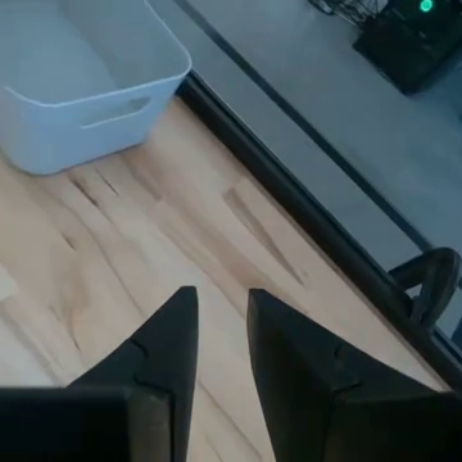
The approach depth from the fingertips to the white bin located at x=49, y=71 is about 11.7 in.
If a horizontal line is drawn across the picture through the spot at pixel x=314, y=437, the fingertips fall above it.
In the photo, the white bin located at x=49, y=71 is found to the left of the gripper.
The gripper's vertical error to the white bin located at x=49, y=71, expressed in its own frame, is 2.3 in up.
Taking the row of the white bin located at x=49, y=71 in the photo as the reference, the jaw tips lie below it.
